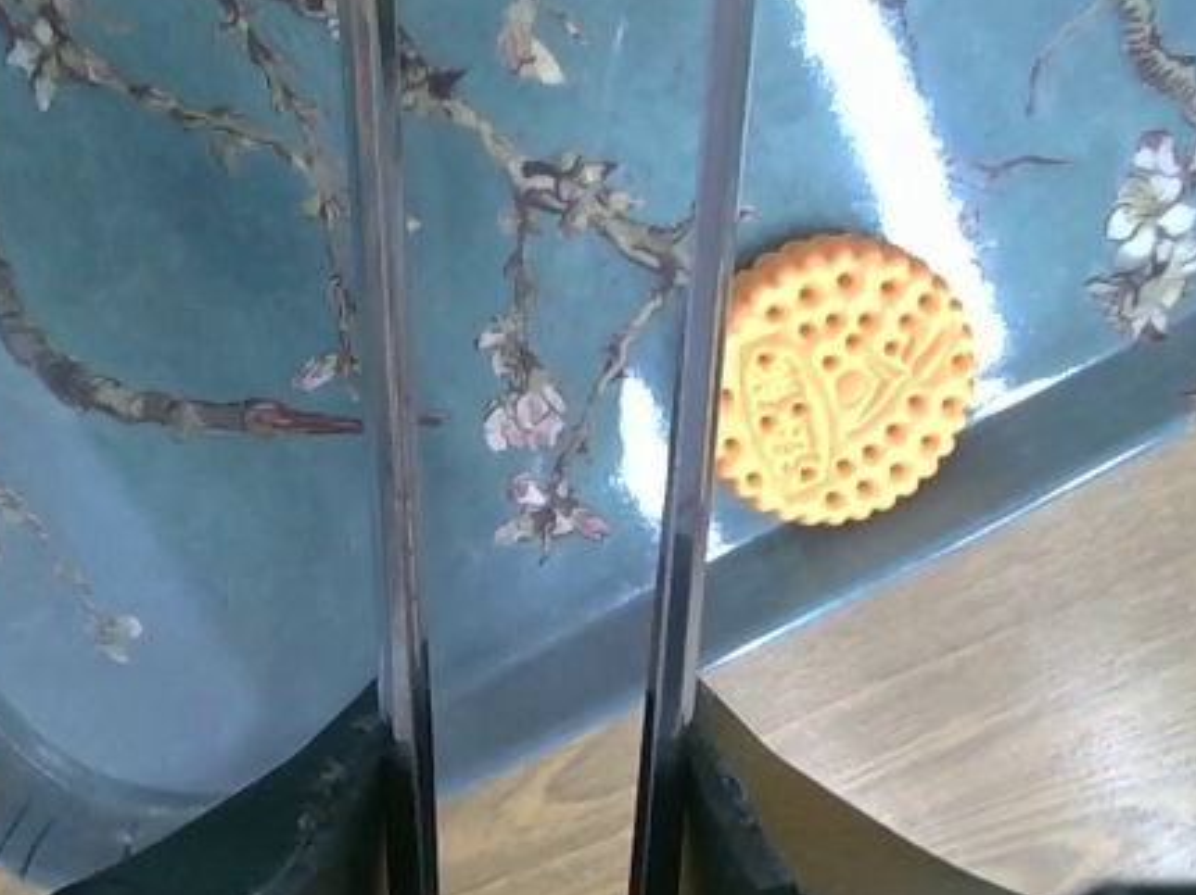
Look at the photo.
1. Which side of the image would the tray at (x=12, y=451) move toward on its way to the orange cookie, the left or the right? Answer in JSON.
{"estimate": "right"}
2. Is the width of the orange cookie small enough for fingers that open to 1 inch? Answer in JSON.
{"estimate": false}
